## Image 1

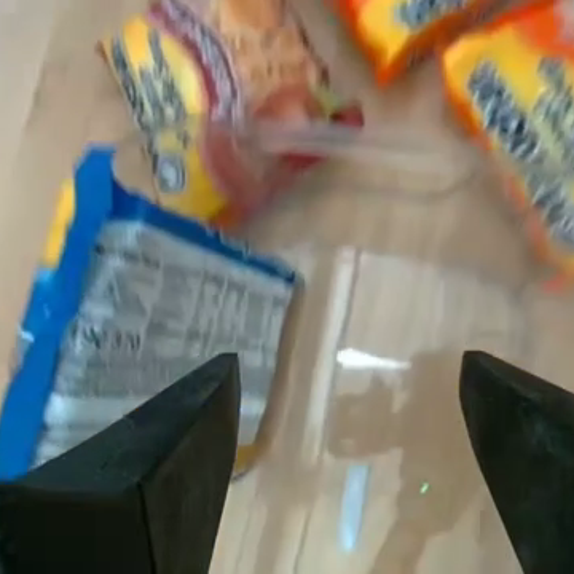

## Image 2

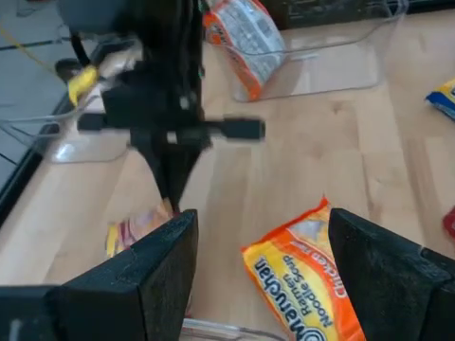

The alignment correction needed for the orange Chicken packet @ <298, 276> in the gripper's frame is 4.3 centimetres to the right and 12.4 centimetres down.
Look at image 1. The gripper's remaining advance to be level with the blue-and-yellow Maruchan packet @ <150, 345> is 5.4 centimetres.
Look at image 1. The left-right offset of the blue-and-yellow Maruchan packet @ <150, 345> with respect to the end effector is 6.0 centimetres to the left.
